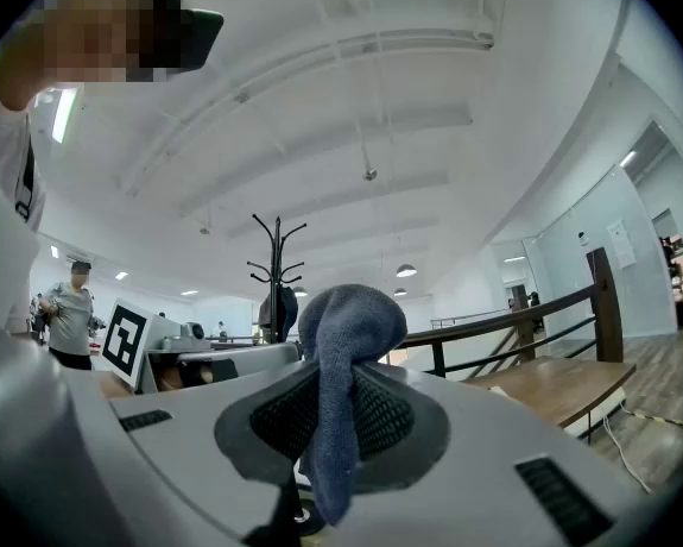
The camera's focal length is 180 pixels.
Question: What distance separates the surface at (x=223, y=126) from the surface at (x=324, y=200)?
Answer: A string stretched from the surface at (x=223, y=126) to the surface at (x=324, y=200) would measure 2.6 m.

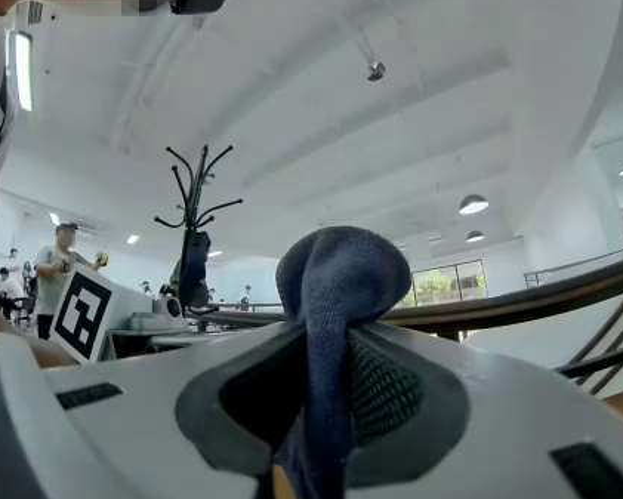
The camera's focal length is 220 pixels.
Question: What distance separates the surface at (x=490, y=134) from the dark blue cloth at (x=338, y=273)?
Answer: A string stretched from the surface at (x=490, y=134) to the dark blue cloth at (x=338, y=273) would measure 5.5 m.

